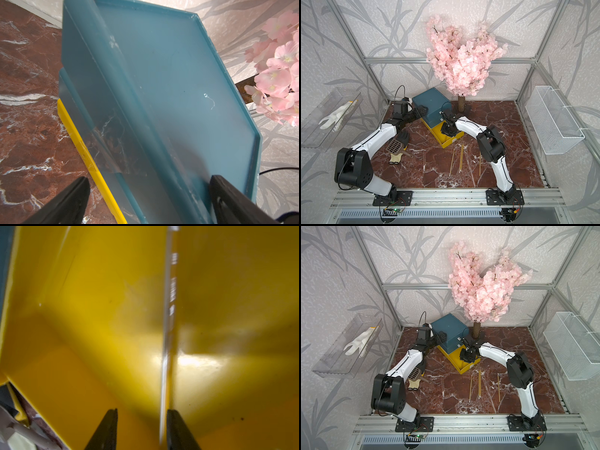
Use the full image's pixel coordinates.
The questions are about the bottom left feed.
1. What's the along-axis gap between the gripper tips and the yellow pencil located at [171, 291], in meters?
About 0.043 meters, forward only.
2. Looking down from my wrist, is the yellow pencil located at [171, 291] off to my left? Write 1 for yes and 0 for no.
0
